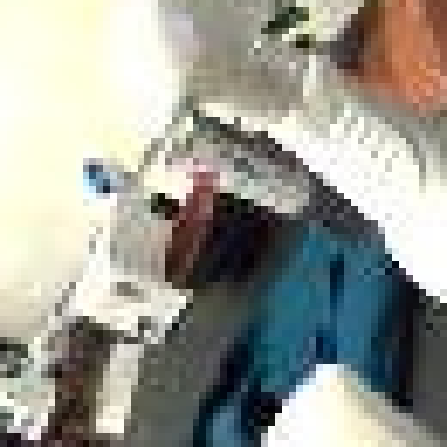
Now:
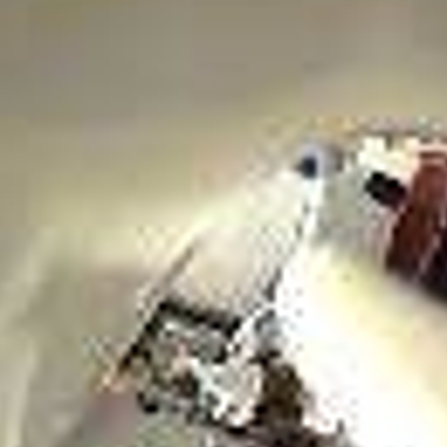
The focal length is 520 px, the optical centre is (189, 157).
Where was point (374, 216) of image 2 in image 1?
[154, 231]
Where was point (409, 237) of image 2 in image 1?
[180, 247]
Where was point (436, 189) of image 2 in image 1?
[201, 203]
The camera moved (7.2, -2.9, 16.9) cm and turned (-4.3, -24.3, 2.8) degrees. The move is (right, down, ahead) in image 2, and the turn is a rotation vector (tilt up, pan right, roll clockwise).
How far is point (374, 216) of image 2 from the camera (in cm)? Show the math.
Same point in image 1: (154, 231)
Lens distortion: too large to triangulate
Estimated depth ≈ 72.4 cm
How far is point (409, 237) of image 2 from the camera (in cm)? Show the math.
Same point in image 1: (180, 247)
Lens distortion: too large to triangulate
Estimated depth ≈ 58.6 cm
